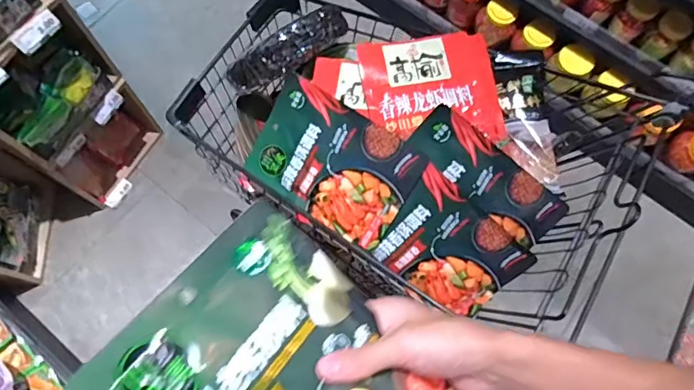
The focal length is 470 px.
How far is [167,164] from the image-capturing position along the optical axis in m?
1.407

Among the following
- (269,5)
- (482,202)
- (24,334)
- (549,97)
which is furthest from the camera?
(549,97)

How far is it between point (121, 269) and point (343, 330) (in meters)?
1.166

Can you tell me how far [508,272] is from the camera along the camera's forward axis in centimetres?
64.2

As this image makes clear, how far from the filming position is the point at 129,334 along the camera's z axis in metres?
0.322

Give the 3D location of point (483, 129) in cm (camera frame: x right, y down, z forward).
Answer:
(19.0, -9.2, 65.5)

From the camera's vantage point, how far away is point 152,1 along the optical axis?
5.509ft

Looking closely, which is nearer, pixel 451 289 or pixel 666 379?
pixel 666 379

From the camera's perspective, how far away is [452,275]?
0.652 meters

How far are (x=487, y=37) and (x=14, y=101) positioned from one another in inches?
47.08

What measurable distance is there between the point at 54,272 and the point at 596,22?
158.2 centimetres

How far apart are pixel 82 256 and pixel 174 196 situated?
30.2cm

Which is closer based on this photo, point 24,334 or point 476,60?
point 476,60

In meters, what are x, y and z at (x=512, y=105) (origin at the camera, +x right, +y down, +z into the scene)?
(0.238, -0.128, 0.675)

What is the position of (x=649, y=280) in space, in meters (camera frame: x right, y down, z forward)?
(0.909, 0.257, 1.413)

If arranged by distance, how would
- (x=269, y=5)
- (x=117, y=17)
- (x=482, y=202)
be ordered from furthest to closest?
(x=117, y=17)
(x=269, y=5)
(x=482, y=202)

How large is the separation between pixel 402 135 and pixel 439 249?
164mm

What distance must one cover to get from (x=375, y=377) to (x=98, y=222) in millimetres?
1276

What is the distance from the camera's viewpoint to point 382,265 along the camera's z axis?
650 millimetres

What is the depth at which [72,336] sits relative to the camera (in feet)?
4.129

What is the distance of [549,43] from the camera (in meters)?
1.269

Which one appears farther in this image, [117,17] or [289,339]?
[117,17]

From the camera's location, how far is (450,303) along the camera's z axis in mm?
672
